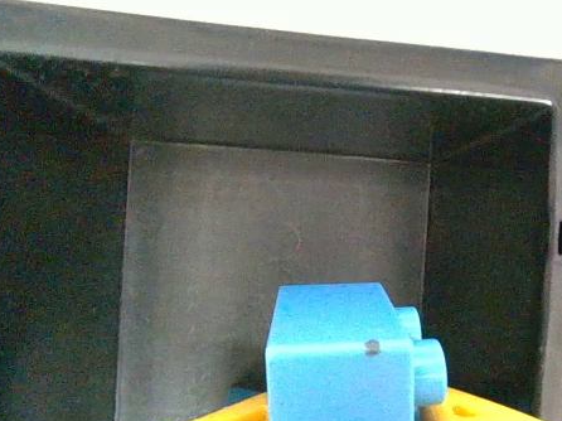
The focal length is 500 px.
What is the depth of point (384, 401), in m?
0.069
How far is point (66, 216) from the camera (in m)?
0.115
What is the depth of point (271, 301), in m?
0.162
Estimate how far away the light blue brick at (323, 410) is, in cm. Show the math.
Physical size ≈ 2.1 cm
Edge pixels: (269, 412), (417, 407)
Size in the image = √((417 − 269)² + (412 − 407)²) = 148 px
Distance = focal length × physical size / size in the image = 500 × 2.1 / 148 = 7.1 cm
